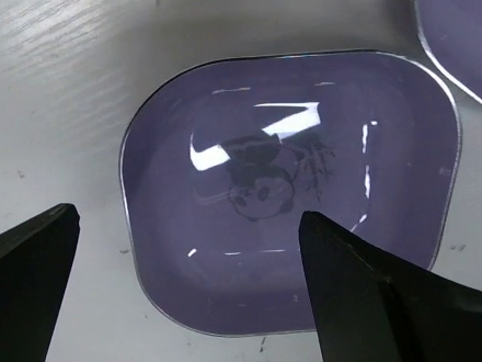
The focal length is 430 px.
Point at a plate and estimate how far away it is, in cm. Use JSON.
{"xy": [243, 144], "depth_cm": 21.2}
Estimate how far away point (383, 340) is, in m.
0.079
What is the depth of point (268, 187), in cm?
22.3
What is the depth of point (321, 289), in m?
0.120
